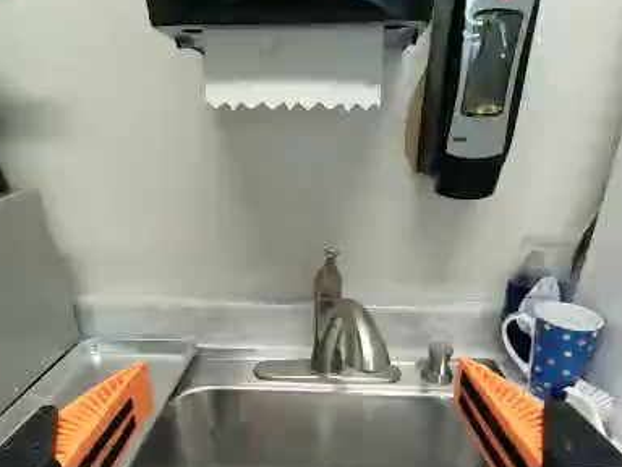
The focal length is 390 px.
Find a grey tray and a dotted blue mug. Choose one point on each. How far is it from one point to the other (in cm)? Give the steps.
Grey tray: pixel (96, 359), depth ≈ 75.1 cm
Dotted blue mug: pixel (567, 329), depth ≈ 57.3 cm
Difference in the image plane ≈ 79.7 cm
Depth difference = 75.1 - 57.3 = 17.8 cm
Straight-line distance = √(difference in the image plane² + depth difference²) = √(79.7² + 17.8²) = 81.7 cm
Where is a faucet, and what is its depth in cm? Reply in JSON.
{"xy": [355, 354], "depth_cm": 44.9}
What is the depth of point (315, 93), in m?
0.442
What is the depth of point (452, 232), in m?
0.693
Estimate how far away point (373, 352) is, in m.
0.440
